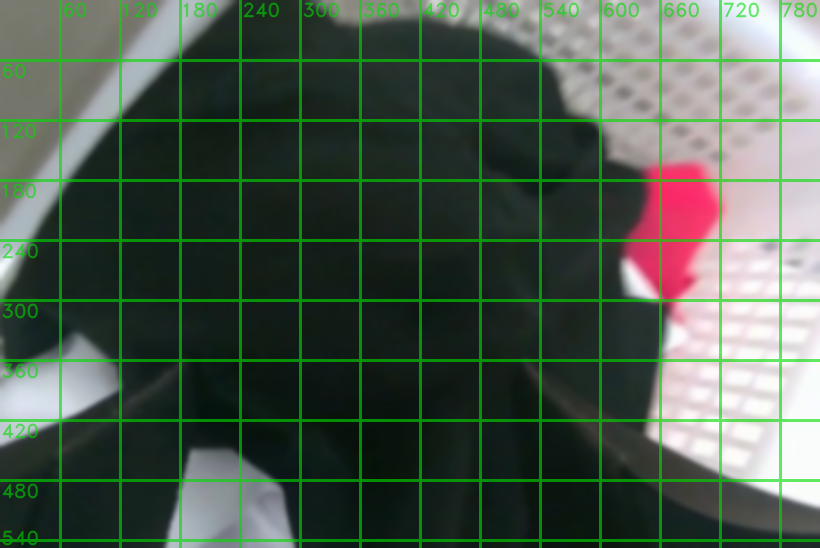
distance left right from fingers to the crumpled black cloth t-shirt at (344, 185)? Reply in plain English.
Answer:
Roughly 0.3 cm left for the crumpled black cloth t-shirt at (344, 185).
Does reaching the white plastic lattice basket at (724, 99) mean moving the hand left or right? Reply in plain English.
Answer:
Right, judging by the image.
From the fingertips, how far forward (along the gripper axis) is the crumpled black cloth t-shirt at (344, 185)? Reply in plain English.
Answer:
Approximately 4.7 cm.
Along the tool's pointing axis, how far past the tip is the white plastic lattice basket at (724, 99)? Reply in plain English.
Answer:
Something like 15.5 cm.
